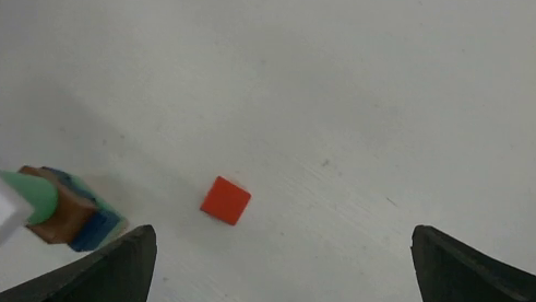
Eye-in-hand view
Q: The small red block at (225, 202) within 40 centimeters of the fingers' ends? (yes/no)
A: Yes
